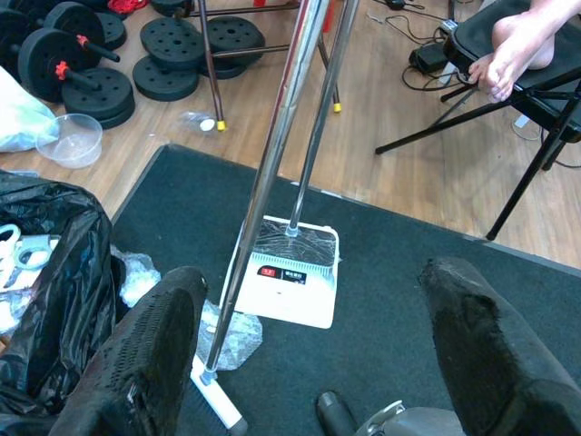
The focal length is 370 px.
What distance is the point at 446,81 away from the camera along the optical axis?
1.429 metres

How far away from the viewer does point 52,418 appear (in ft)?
1.887

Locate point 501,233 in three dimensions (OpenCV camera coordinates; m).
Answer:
(0.631, 0.052, 1.113)

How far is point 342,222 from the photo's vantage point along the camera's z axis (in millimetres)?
1018

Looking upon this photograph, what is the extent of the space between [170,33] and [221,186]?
0.617 meters

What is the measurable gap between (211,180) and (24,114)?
49.5cm

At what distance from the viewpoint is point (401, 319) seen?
896 mm

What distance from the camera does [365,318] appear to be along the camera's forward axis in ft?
2.886

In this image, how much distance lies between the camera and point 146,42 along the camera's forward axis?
1.195 meters

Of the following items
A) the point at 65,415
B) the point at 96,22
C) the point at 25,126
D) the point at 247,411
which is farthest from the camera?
the point at 96,22

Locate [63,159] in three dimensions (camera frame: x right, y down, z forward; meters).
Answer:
(-0.618, -0.153, 0.976)

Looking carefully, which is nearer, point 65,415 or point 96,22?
point 65,415

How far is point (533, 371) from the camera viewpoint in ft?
0.201

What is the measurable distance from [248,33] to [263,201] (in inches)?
41.68

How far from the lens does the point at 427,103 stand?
1359mm

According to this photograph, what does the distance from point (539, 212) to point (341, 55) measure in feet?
3.225

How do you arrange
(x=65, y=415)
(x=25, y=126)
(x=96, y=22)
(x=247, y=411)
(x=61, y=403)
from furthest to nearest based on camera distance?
(x=96, y=22), (x=25, y=126), (x=247, y=411), (x=61, y=403), (x=65, y=415)

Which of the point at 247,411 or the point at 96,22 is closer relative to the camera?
the point at 247,411

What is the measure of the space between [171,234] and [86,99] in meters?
0.482

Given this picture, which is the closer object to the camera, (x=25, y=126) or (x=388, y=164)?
(x=25, y=126)

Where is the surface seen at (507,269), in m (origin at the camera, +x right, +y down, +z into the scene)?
(0.601, 0.148, 1.028)

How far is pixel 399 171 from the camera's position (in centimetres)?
116.7

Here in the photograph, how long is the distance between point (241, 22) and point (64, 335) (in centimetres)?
109.2
